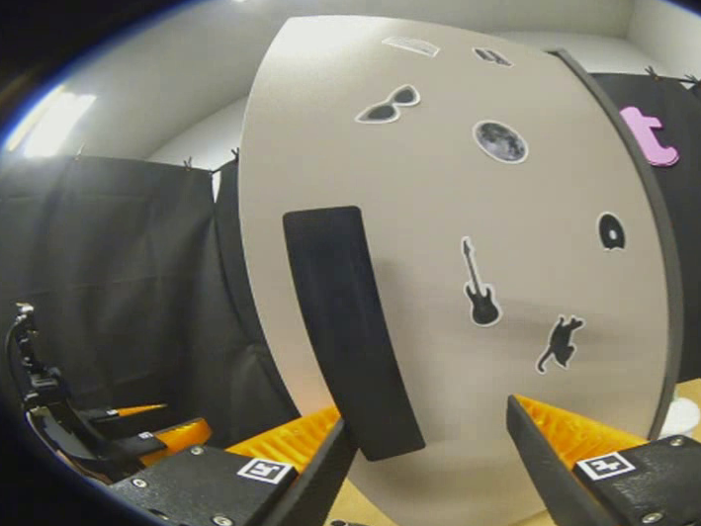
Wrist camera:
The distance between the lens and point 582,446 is 6.1 cm.
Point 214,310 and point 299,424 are 101.7 cm apart.
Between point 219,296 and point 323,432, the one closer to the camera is point 323,432.
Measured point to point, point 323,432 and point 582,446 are 10.7 cm apart.
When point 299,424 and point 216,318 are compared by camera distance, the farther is point 216,318.
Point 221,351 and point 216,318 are 15.0 cm apart.
